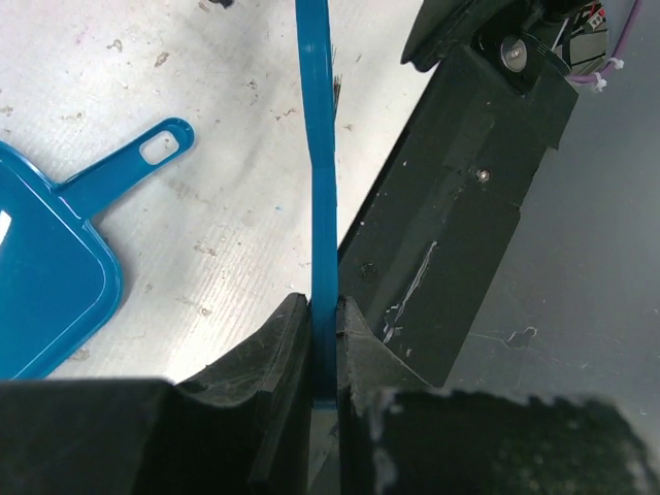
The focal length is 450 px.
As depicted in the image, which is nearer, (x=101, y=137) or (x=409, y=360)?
(x=101, y=137)

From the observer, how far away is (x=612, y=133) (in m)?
0.44

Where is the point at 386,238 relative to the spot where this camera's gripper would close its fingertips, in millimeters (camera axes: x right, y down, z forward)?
(44, -25, 182)

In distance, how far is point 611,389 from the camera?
45.6cm

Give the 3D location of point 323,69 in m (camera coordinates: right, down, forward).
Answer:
(-0.002, -0.051, 0.127)

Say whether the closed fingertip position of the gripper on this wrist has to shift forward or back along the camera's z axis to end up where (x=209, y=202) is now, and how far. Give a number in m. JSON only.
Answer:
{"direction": "forward", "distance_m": 0.127}

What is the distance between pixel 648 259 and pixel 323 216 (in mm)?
482

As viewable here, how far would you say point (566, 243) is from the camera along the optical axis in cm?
41.6

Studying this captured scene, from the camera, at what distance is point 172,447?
0.04 m

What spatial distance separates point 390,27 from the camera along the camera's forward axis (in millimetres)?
326

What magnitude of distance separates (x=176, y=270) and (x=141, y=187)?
52 millimetres

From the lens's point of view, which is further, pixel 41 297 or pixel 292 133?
pixel 292 133

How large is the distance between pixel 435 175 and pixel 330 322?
0.834 feet

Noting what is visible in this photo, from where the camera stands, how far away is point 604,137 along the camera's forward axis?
1.430 feet

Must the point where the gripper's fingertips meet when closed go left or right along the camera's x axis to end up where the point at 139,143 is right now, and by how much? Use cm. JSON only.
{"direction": "left", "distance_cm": 10.2}

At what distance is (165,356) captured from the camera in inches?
10.56

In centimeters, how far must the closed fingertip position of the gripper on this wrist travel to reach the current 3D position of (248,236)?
14.9

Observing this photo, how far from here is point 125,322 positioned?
25.8cm

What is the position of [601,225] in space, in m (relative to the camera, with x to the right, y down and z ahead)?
(0.272, -0.022, 0.438)

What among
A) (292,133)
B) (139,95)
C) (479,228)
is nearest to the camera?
(139,95)

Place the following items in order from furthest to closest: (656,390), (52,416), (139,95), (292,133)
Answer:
(656,390)
(292,133)
(139,95)
(52,416)

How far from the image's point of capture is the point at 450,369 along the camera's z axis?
1.180ft

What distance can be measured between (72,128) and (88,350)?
12.2 centimetres

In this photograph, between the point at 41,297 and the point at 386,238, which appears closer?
the point at 41,297

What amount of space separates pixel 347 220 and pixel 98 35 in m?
0.18

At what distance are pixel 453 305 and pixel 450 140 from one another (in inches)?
5.19

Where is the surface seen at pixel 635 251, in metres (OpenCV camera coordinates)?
(0.326, 0.004, 0.465)
